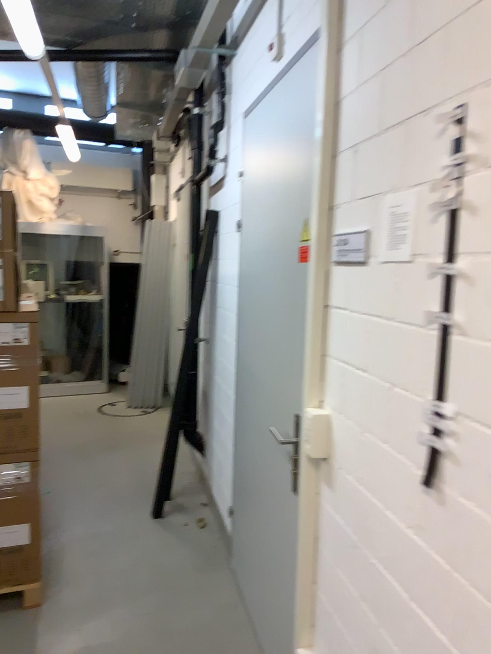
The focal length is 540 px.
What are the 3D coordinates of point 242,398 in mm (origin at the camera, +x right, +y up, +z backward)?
(-8, -385, -2660)

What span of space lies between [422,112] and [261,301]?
127 centimetres

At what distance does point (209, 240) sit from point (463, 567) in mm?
2724

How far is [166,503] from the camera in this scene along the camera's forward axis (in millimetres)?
3539

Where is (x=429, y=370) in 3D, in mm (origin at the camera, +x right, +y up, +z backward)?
(375, -103, -1103)

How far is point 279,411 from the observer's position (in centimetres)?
207

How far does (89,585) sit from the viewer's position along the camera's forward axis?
8.75 feet

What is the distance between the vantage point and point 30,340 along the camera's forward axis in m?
2.41

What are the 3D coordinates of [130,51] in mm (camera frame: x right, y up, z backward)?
(-753, 1776, -3592)

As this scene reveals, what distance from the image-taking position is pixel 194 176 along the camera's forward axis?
3938mm

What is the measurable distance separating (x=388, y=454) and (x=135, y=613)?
1.78 metres

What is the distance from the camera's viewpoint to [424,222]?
112 cm

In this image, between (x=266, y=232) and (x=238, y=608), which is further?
(x=238, y=608)

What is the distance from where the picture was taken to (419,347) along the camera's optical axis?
1.15 metres

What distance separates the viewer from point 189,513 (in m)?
3.43

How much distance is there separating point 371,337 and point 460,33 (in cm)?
68

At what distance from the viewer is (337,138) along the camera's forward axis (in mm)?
1582

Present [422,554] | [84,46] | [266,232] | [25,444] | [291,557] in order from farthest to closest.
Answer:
[84,46]
[25,444]
[266,232]
[291,557]
[422,554]

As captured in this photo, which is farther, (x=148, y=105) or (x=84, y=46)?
(x=148, y=105)

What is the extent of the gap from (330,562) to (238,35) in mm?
2383

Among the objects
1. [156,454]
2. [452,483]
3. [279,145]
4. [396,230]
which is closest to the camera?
[452,483]

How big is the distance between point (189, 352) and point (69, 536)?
1262 mm

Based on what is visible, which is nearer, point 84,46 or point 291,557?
point 291,557
